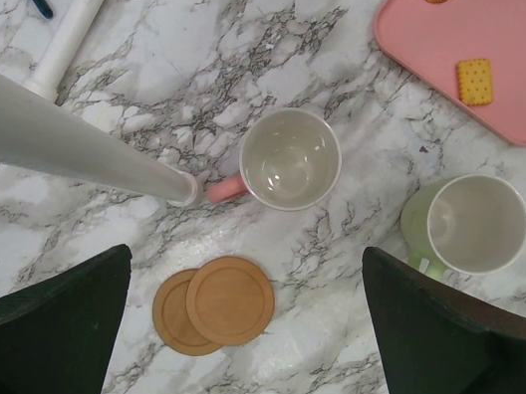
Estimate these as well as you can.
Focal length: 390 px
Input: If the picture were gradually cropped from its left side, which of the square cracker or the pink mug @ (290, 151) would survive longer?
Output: The square cracker.
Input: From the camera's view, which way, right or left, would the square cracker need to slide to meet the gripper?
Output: Left.
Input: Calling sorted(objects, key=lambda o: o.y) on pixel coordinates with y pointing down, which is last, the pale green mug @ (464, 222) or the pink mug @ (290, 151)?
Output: The pale green mug.
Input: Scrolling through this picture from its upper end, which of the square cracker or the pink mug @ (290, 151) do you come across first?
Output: The square cracker.
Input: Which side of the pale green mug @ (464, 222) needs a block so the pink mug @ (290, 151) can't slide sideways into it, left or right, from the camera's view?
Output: Left.
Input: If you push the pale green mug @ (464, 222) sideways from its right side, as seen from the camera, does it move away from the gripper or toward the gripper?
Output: Toward the gripper.
